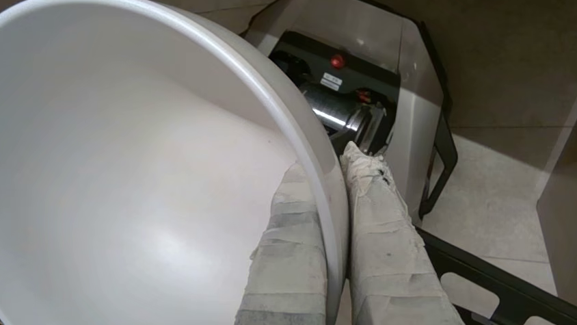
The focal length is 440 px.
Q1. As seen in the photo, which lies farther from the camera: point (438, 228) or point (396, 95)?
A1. Point (438, 228) is more distant.

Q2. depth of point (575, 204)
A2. Roughly 679 mm from the viewpoint.

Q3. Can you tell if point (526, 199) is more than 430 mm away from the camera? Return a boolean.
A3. true

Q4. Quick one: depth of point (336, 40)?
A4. About 839 mm from the camera.

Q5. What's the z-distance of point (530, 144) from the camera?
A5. 924 mm from the camera.

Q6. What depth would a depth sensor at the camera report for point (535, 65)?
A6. Somewhere near 861 mm.

